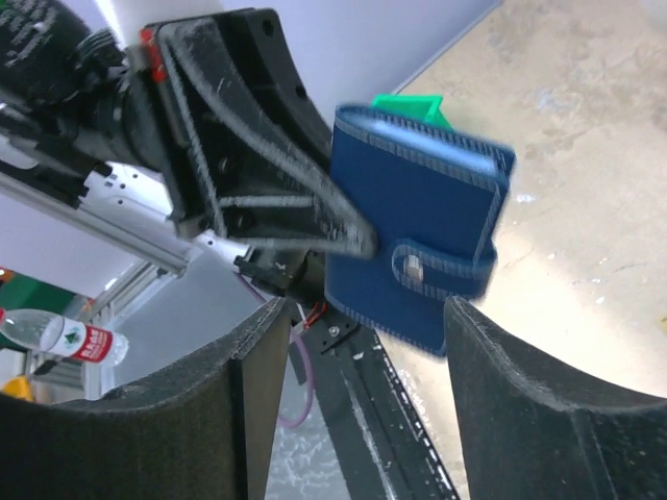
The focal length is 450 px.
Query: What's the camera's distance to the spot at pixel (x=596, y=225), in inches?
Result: approximately 18.4 in
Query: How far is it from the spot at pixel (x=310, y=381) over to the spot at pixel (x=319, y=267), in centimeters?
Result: approximately 15.4 cm
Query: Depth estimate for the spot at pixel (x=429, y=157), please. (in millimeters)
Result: approximately 162 mm
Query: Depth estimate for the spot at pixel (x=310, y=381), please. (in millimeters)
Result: approximately 599 mm
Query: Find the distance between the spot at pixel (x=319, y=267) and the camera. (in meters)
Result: approximately 0.633 m
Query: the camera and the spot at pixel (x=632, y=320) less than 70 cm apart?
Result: yes
